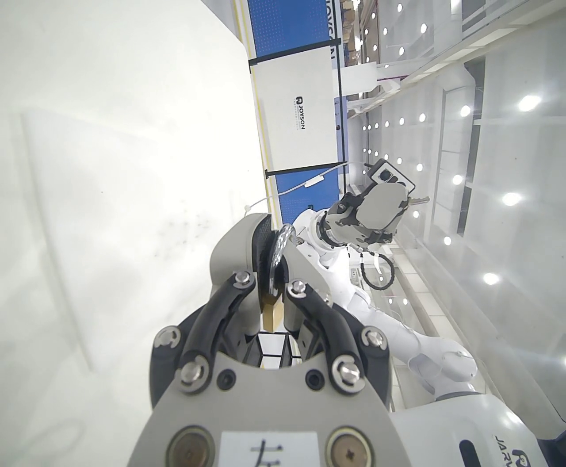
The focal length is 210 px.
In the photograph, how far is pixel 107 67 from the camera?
0.177 m

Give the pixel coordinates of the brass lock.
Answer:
(269, 315)

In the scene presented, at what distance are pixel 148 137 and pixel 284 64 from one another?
10.417 ft

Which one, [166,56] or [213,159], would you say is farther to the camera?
[213,159]

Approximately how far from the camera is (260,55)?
103.41 inches

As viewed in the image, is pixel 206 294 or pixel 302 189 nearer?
pixel 206 294

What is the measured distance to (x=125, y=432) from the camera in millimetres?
187

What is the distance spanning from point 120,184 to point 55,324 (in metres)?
0.124

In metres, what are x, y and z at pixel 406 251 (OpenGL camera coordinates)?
(4.344, -0.578, -6.895)

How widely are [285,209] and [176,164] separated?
3.212 meters

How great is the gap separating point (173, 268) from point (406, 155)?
8259mm

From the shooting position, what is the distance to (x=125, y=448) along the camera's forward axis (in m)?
0.184

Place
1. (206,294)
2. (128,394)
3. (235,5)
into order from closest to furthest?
(128,394) → (206,294) → (235,5)

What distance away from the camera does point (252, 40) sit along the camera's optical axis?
256.5cm

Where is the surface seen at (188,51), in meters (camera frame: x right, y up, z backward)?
(-0.130, 0.272, -0.299)

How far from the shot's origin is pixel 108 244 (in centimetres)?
18.1

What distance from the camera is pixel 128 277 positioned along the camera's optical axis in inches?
7.81

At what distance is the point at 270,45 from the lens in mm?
2556
